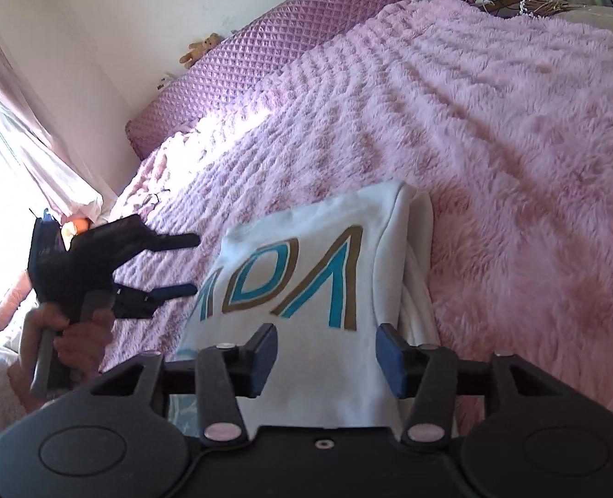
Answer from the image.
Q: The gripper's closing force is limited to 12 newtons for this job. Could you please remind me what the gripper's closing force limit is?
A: It's 12 newtons.
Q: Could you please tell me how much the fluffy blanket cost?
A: Sorry, I can't tell its price from the photo.
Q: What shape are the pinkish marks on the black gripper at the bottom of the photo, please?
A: They are oval.
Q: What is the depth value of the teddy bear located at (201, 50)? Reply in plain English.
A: The z-distance from the camera to the teddy bear located at (201, 50) is 192.1 cm.
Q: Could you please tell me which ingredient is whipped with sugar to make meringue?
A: Egg whites.
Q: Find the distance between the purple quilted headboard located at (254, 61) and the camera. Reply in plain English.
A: The purple quilted headboard located at (254, 61) lies at roughly 178.4 cm from the camera.
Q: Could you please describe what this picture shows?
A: A folded white garment with teal and brown lettering lies on a fluffy pink bed, with black gripper jaws in front and a hand holding another black gripper at the left.
